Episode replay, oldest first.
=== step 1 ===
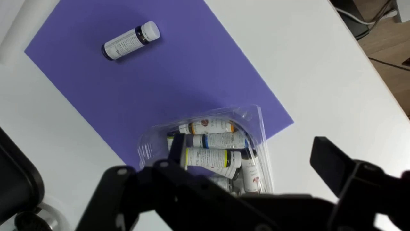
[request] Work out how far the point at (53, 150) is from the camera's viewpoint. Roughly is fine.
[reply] 425mm
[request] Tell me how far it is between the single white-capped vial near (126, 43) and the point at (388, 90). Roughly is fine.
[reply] 323mm
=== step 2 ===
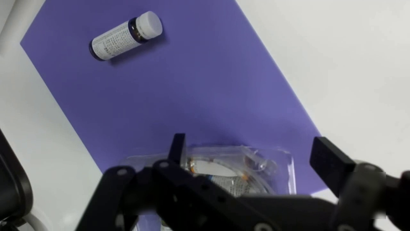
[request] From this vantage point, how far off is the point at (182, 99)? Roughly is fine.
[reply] 242mm
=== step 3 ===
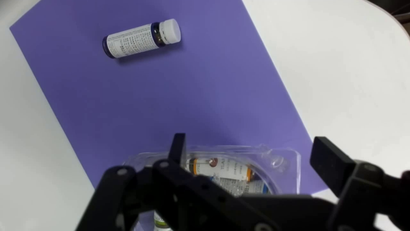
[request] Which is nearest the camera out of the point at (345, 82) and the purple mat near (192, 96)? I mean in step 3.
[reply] The point at (345, 82)
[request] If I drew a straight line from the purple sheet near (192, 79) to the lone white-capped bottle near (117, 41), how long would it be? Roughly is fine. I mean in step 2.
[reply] 80mm
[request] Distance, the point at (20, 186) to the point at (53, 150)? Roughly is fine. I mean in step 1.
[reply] 103mm
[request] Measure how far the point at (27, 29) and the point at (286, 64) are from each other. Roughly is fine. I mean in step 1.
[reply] 378mm
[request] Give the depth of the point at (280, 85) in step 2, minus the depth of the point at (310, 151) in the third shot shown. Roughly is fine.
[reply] -32mm
